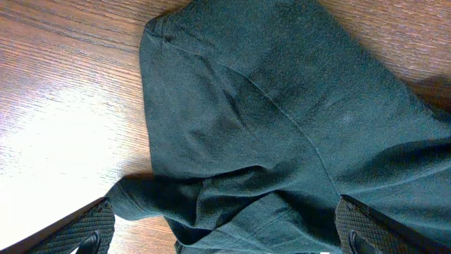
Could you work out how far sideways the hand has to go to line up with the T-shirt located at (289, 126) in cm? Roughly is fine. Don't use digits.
Right five centimetres.

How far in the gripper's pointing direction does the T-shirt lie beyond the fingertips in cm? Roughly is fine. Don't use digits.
Nine centimetres.

